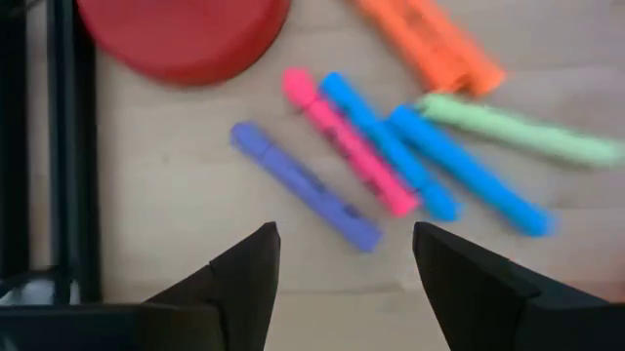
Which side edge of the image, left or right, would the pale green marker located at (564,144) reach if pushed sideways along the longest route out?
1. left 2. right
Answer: 1
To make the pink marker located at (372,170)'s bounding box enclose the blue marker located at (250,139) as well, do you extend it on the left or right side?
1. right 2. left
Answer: 2
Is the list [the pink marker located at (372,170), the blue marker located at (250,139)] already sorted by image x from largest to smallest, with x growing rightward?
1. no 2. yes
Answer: 2
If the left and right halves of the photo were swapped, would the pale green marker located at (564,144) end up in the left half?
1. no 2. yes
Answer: 2
